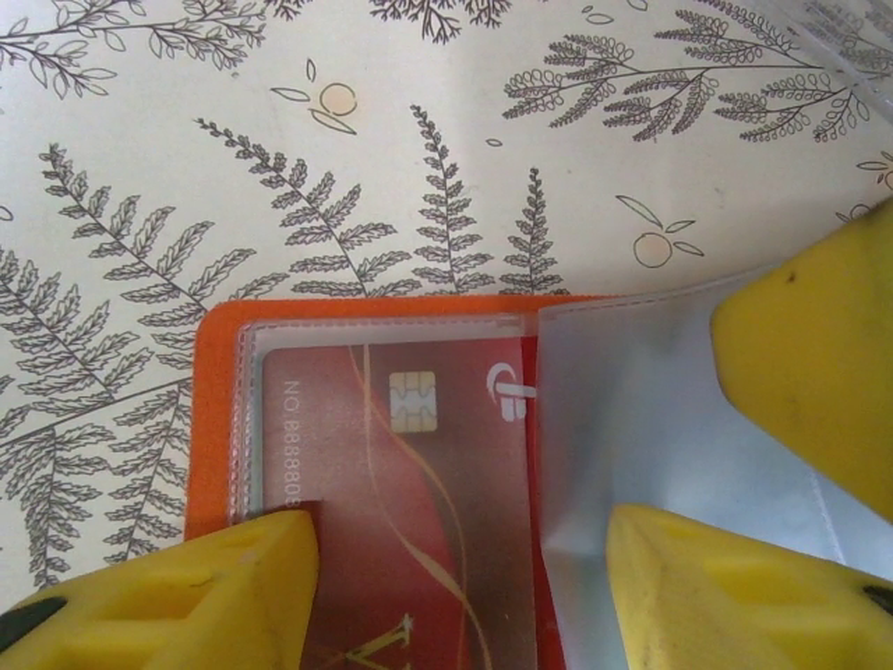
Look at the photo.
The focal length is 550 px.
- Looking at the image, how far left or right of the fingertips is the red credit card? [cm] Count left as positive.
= 1.1
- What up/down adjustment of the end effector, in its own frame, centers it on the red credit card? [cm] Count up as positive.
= 1.2
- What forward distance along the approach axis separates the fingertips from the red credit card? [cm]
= 1.1
